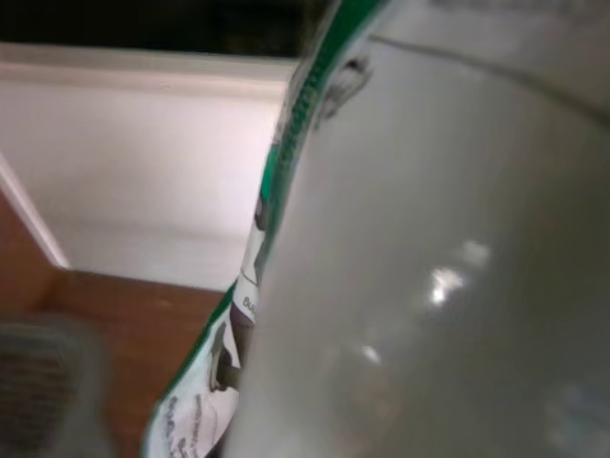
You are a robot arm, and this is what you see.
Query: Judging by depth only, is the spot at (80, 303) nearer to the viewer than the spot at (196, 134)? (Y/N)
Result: N
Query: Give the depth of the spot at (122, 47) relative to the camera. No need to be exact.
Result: 22 inches
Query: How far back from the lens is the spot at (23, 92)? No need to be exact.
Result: 21 inches
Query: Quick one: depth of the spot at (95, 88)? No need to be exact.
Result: 21 inches
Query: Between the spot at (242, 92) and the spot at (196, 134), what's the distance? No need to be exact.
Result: 3 inches
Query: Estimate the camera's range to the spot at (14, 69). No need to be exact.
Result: 21 inches
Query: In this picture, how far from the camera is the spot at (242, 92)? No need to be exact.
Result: 20 inches
